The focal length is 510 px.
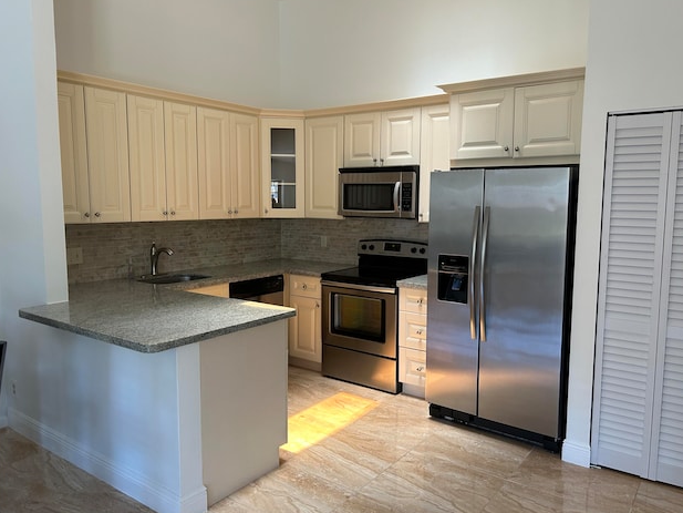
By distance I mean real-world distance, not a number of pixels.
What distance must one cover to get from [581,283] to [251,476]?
2.10 m

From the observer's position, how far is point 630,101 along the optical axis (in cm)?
263

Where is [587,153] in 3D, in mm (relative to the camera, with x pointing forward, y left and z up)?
(2771, -1348, 565)

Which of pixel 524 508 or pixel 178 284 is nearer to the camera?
pixel 524 508

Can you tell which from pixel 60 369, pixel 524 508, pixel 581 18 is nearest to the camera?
pixel 524 508

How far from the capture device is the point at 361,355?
13.3 ft

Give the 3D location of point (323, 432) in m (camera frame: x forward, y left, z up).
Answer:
(3.30, 0.12, -1.15)

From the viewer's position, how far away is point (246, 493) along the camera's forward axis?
2610 mm

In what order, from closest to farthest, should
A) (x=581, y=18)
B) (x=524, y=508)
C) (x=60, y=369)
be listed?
1. (x=524, y=508)
2. (x=60, y=369)
3. (x=581, y=18)

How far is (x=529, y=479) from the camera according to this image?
2.75 m

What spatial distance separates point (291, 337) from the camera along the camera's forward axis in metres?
4.53

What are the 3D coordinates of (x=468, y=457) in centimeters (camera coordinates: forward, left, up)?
(300, -75, -119)

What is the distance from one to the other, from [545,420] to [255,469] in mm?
1713

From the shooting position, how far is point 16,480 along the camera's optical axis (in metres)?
2.72

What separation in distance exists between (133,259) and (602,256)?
3321mm

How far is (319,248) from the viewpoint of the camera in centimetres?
501

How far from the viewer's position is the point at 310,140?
14.8ft

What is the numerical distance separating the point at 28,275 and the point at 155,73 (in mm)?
1948

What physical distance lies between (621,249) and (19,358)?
3638 millimetres

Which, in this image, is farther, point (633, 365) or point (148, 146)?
point (148, 146)

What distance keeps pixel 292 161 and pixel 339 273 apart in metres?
1.15

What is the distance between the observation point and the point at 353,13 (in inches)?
181
